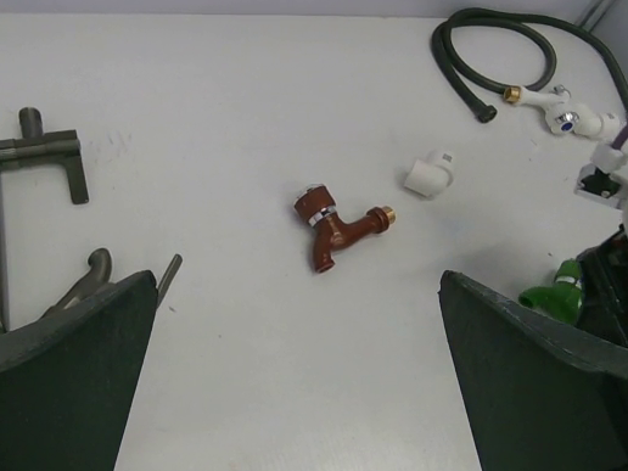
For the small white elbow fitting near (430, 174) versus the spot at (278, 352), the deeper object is the small white elbow fitting near (430, 174).
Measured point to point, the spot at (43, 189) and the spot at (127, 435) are 24.2 centimeters apart.
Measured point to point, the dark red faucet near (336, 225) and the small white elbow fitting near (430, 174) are 13.6 centimeters apart.
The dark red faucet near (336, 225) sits 46.7 centimeters from the camera.
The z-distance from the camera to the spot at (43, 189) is 43.9 centimeters.
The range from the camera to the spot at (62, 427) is 9.3 centimeters.
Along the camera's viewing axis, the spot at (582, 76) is 79.6 centimeters out.
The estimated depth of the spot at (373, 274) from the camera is 47.5 centimeters.
